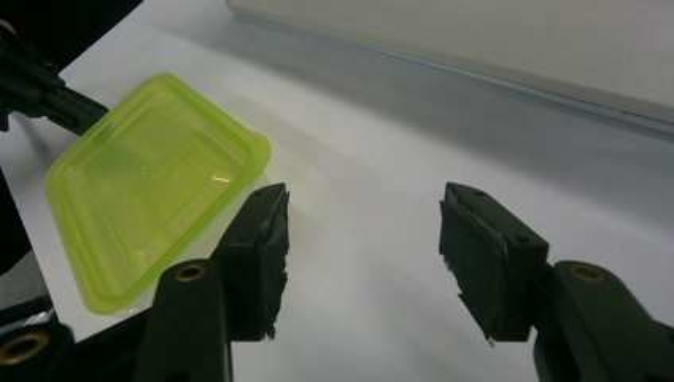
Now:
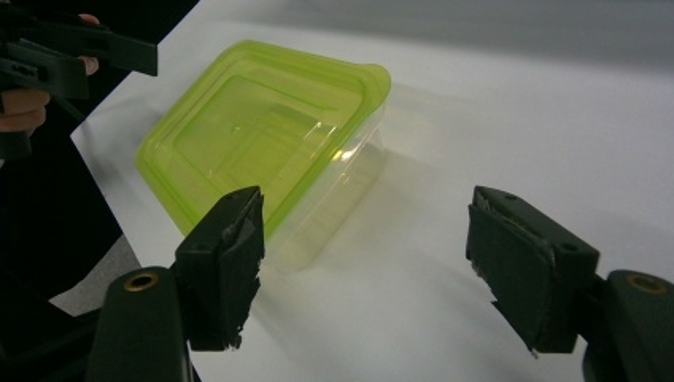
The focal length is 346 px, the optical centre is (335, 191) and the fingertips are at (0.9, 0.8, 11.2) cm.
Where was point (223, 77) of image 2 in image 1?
[141, 107]
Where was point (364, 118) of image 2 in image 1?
[249, 180]
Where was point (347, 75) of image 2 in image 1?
[239, 138]
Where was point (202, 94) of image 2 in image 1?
[118, 124]
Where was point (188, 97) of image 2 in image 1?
[104, 125]
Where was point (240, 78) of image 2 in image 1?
[156, 112]
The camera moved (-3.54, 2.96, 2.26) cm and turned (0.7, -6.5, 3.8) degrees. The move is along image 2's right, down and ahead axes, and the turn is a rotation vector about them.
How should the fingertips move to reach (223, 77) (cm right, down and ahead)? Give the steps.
Match in image 1: (141, 107)
Lens distortion: small
With the camera's turn undone = (141, 107) rotated by (-0.7, 6.5, -3.8) degrees = (186, 127)
Shift in y = 127 - 77 = 50 px
Pixels from centre = 127 - 191 = -64 px
Depth = (focal length · move down - pixels from centre · move ahead) / shift = (346 · 2.96 - (-64) · 2.26) / 50 = (1024.16 - (-144.64)) / 50 = 1168.8 / 50 = 23.4 cm
Right of the camera = (x - centre x) · depth / focal length = (223 - 335) · 23.4 / 346 = -7.6 cm
Down from the camera = (y - centre y) · depth / focal length = (77 - 191) · 23.4 / 346 = -7.7 cm
From the fingertips = (right, down, depth) - fingertips = (-7.6, -7.7, 23.4) - (0.9, 0.8, 11.2) = (-8.5, -8.5, 12.2) cm
Between the fingers? no
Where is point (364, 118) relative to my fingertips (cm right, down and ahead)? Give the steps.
Match in image 1: (249, 180)
Lens distortion: small
With the camera's turn undone = (249, 180) rotated by (-0.7, 6.5, -3.8) degrees = (289, 189)
Shift in x = 289 - 364 = -75 px
Pixels from centre = 289 - 335 = -46 px
Depth = (focal length · move right - pixels from centre · move ahead) / shift = (346 · (-3.54) - (-46) · 2.26) / (-75) = (-1224.84 - (-103.96)) / (-75) = -1120.88 / (-75) = 14.9 cm
Right of the camera = (x - centre x) · depth / focal length = (364 - 335) · 14.9 / 346 = 1.2 cm
Down from the camera = (y - centre y) · depth / focal length = (118 - 191) · 14.9 / 346 = -3.1 cm
From the fingertips = (right, down, depth) - fingertips = (1.2, -3.1, 14.9) - (0.9, 0.8, 11.2) = (0.3, -3.9, 3.7) cm
Between the fingers? no
